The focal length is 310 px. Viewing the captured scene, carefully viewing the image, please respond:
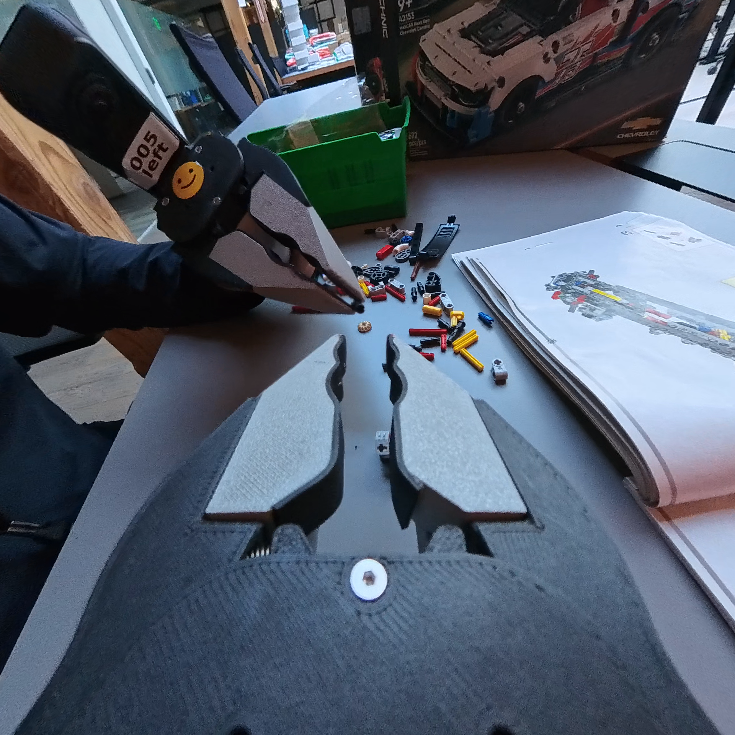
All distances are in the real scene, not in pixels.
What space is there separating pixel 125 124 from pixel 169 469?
0.209 meters

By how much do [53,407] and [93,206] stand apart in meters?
0.719

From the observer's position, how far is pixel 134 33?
3736 millimetres

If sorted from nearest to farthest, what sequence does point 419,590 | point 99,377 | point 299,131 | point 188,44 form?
point 419,590 < point 299,131 < point 188,44 < point 99,377

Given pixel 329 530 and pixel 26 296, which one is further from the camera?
pixel 26 296

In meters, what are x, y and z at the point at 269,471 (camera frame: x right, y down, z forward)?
(-0.023, 0.024, 0.072)

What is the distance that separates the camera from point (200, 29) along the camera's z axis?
4.593m

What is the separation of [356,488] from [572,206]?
1.298ft

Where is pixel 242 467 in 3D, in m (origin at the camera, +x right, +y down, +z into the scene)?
(-0.030, 0.024, 0.073)

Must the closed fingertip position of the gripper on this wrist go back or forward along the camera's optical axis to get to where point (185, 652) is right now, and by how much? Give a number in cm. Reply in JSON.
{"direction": "back", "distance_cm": 11.1}

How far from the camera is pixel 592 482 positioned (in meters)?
0.160

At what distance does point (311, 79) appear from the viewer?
2.422m

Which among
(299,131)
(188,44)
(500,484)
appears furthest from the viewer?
(188,44)

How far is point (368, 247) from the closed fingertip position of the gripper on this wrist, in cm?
27.0

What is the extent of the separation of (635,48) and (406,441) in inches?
24.12

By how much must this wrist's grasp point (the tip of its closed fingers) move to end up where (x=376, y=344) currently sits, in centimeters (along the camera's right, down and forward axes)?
(0.8, -0.5, 11.1)

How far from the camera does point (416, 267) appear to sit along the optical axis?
0.326 m

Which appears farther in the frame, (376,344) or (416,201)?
(416,201)

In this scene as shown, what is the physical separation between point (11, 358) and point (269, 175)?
275mm

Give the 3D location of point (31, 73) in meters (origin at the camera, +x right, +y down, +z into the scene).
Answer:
(-0.140, -0.123, 0.129)

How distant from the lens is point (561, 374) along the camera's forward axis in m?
0.187

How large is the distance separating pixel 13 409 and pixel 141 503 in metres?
0.143

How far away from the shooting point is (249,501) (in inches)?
2.59

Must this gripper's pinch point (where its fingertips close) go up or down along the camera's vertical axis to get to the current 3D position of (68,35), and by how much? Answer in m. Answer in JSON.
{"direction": "up", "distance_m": 0.124}

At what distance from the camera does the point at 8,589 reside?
19.4cm

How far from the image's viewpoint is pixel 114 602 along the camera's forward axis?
1.97 inches
